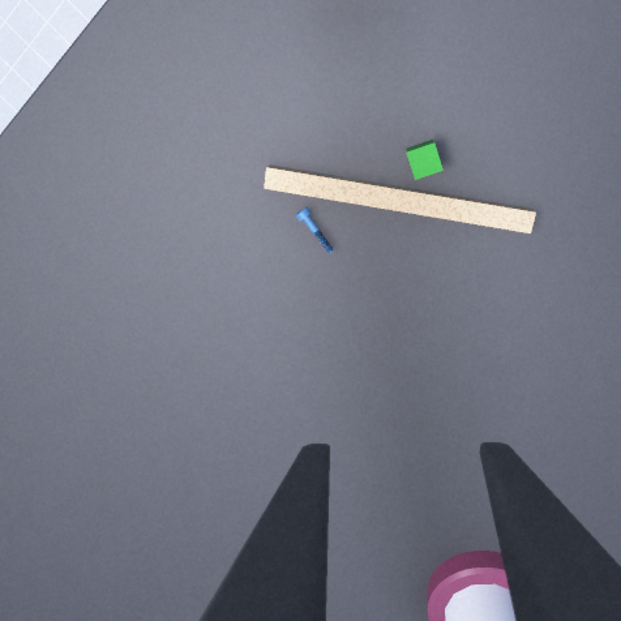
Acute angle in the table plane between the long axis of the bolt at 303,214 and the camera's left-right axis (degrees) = 53
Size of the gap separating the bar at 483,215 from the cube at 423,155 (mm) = 9
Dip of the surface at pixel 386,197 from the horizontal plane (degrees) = 0
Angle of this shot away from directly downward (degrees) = 24
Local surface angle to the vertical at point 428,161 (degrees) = 90
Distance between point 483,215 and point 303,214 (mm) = 114
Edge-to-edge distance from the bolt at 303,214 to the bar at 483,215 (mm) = 9
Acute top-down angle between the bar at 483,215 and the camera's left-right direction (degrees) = 8
